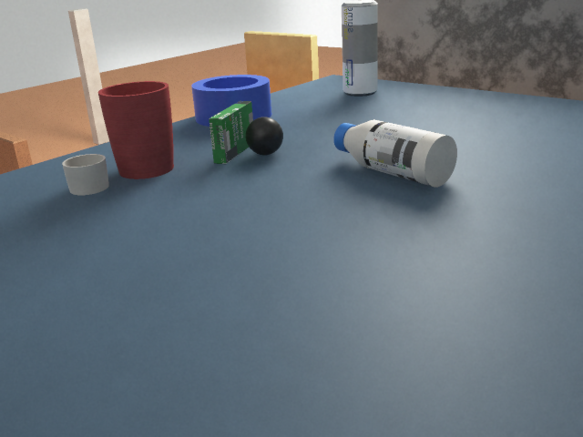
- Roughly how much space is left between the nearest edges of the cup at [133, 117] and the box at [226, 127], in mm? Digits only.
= 39
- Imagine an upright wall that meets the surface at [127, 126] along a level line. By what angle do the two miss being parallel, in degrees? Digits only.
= 3
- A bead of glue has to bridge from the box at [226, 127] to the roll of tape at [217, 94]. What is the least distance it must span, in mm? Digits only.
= 75
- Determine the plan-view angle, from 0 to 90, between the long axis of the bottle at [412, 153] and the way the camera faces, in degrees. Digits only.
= 39
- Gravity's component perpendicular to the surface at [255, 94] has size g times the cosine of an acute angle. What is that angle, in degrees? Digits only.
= 90
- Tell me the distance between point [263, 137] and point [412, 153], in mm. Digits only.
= 179
